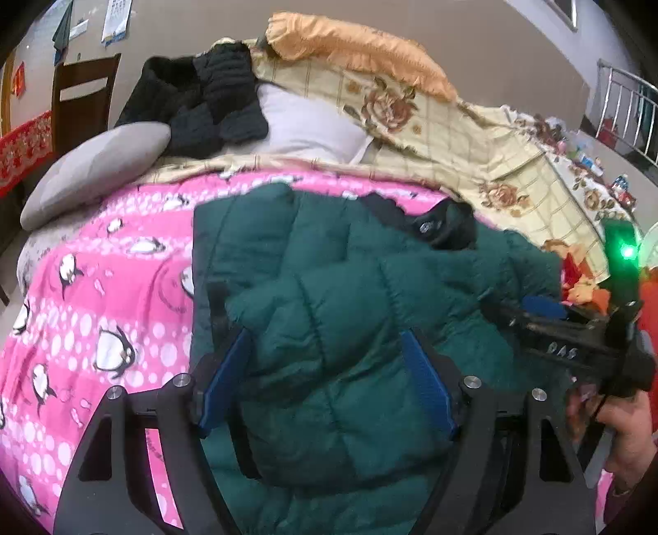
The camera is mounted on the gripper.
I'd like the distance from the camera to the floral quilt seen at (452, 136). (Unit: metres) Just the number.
0.766
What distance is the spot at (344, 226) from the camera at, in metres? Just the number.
0.196
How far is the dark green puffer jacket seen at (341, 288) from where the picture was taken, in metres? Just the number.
0.140
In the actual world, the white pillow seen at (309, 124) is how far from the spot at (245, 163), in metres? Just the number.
0.267
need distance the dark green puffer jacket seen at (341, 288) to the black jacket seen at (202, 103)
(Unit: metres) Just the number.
0.654
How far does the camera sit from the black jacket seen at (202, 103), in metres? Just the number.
0.495
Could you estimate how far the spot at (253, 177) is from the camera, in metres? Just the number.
0.397
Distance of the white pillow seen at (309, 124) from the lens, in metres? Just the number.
0.587
